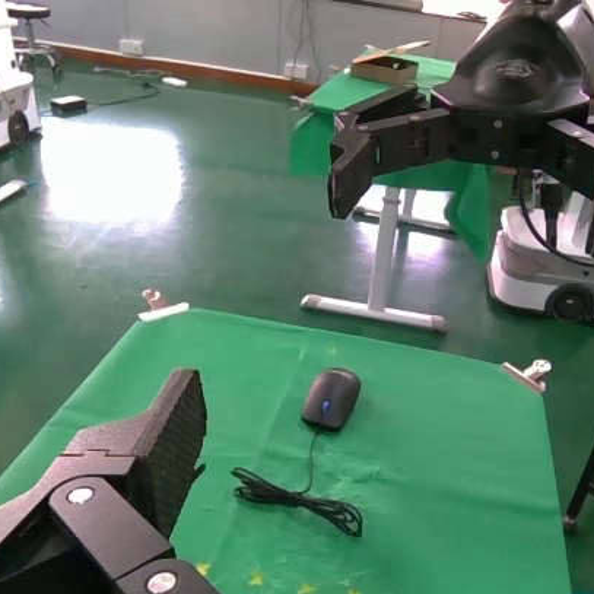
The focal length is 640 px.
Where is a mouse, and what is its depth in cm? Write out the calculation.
Pixel: (334, 386)
Endpoints: (309, 390), (354, 408)
Size in pixels = √((354 − 309)² + (408 − 390)²) = 48 px
Real size ≈ 6.1 cm
Depth = focal length × real size / size in pixels = 640 × 6.1 / 48 = 81.3 cm
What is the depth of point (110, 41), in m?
4.466
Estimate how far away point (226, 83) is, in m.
4.502
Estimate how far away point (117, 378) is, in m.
0.827
